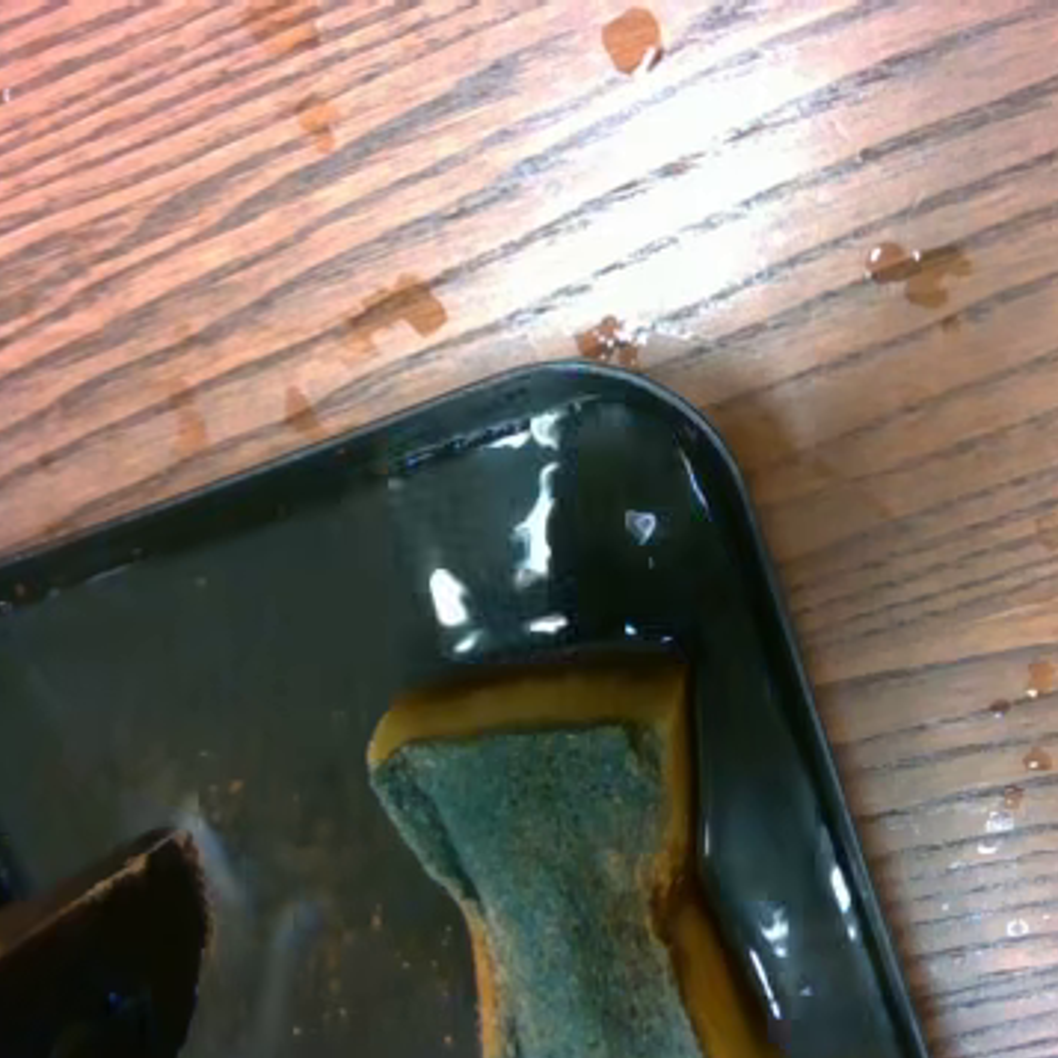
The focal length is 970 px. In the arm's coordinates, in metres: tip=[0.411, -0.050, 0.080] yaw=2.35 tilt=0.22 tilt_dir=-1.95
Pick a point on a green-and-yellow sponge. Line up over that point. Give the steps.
Green-and-yellow sponge: at (570, 860)
Spot straight below the gripper: (706, 617)
Offset right in the image ≈ -0.020 m
Offset up in the image ≈ -0.035 m
Image right, in the arm's axes = (cos(yaw), sin(yaw)) = (cos(2.35), sin(2.35)) = (-0.703, 0.711)
Image up, in the arm's axes = (-sin(yaw), cos(yaw)) = (-0.711, -0.703)
Move = offset right × image right + offset up × image up = -0.020 × (-0.703, 0.711) + (-0.035) × (-0.711, -0.703) = (0.039, 0.010) m
Target = tip + move = (0.411, -0.050) + (0.039, 0.010) = (0.450, -0.040) m
Distance to move = √(0.039² + 0.010²) = 0.040 m
Lined up already (within 0.02 m)? 0.040 ≥ 0.02, so no
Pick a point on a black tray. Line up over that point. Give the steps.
Black tray: at (170, 683)
Spot straight below the gripper: (706, 617)
Offset right in the image ≈ -0.107 m
Offset up in the image ≈ -0.018 m
Image right, in the arm's axes = (cos(yaw), sin(yaw)) = (cos(2.35), sin(2.35)) = (-0.703, 0.711)
Image up, in the arm's axes = (-sin(yaw), cos(yaw)) = (-0.711, -0.703)
Move = offset right × image right + offset up × image up = -0.107 × (-0.703, 0.711) + (-0.018) × (-0.711, -0.703) = (0.088, -0.063) m
Target = tip + move = (0.411, -0.050) + (0.088, -0.063) = (0.499, -0.113) m
Distance to move = √(0.088² + (-0.063)²) = 0.108 m
Lined up already (within 0.02 m)? 0.108 ≥ 0.02, so no
